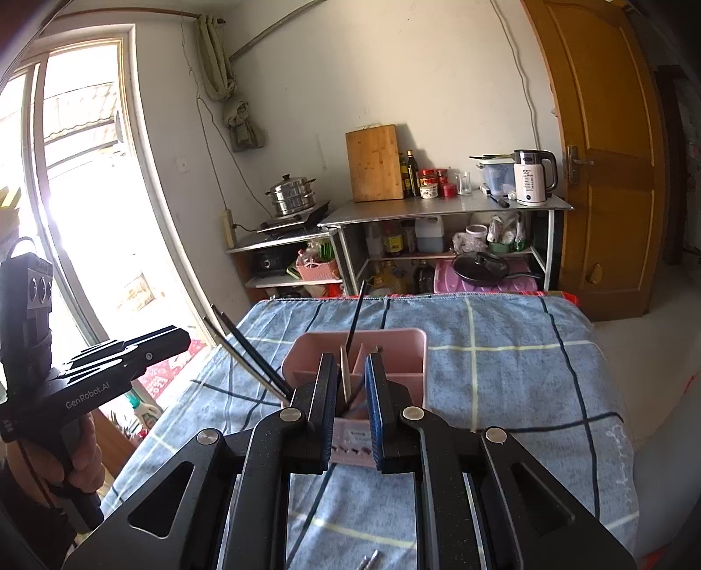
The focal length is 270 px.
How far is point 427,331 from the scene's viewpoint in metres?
0.473

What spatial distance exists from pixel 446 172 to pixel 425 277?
0.648m

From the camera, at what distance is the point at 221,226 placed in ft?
4.800

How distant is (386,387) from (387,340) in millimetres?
198

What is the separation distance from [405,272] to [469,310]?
122.8cm

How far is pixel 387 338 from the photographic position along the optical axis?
289mm

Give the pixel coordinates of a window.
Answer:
(79, 197)

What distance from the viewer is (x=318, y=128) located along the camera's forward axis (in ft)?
4.736

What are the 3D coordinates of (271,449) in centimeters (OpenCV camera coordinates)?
(-2.1, 4.2, 6.2)

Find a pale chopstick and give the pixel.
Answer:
[344, 373]

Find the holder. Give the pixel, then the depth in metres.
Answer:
(394, 351), 0.290 metres

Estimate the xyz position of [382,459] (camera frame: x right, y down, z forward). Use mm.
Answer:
(9, 47, 66)

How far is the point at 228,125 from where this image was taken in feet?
4.584

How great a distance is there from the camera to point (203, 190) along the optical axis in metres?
1.316

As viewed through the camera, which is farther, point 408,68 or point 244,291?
point 244,291

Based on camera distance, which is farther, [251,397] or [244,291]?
[244,291]

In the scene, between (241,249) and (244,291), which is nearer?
(241,249)

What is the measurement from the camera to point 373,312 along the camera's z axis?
22.17 inches

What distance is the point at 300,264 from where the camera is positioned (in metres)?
1.445

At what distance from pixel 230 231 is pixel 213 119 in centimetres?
76.6
